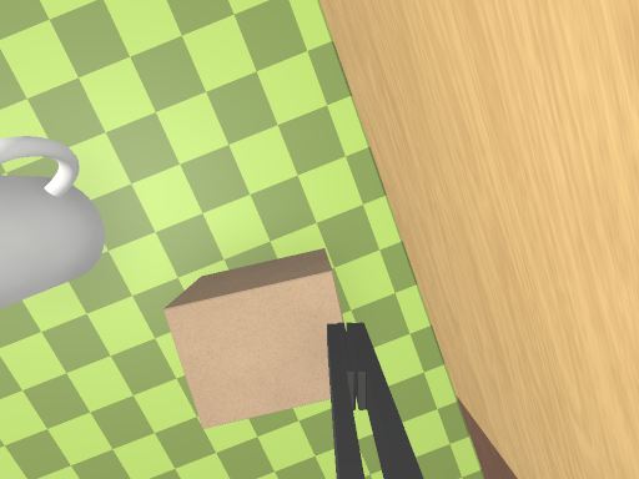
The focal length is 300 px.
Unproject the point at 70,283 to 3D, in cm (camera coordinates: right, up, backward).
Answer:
(-18.8, -3.3, -23.0)

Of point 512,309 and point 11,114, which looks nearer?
point 11,114

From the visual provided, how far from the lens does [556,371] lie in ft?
0.807

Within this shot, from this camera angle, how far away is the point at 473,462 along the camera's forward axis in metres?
0.276

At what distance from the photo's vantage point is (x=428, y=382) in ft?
0.854

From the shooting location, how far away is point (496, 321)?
317 mm

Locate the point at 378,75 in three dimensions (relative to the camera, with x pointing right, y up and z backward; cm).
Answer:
(7.2, 19.9, -37.0)

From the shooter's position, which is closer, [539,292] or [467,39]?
[467,39]

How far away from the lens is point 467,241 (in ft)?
1.018

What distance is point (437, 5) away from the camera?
0.706ft

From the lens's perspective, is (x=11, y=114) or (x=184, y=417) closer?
(x=11, y=114)

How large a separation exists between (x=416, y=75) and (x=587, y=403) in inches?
11.73

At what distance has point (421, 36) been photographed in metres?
0.250

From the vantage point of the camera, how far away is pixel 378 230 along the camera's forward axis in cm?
23.6

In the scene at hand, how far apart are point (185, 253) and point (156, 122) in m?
0.095

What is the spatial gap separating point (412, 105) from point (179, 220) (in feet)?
0.820

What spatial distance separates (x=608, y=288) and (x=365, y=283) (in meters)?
0.144
